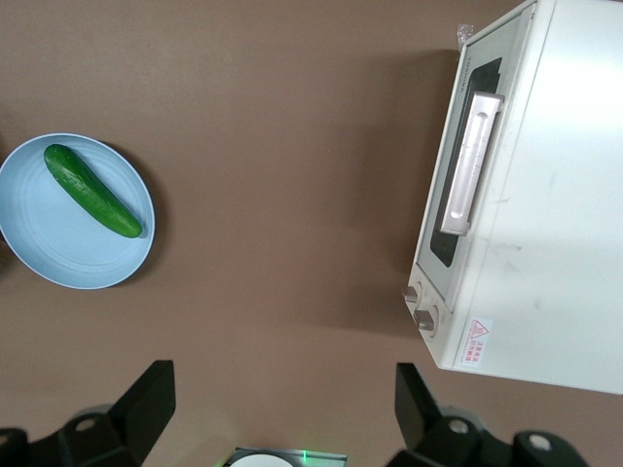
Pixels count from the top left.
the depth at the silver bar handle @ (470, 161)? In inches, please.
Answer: 13.9 inches
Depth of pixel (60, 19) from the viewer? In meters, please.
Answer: 0.490 meters
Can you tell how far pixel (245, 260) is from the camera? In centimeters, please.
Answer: 57.4 centimeters
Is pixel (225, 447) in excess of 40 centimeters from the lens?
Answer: Yes
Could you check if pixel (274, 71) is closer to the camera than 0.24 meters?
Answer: No
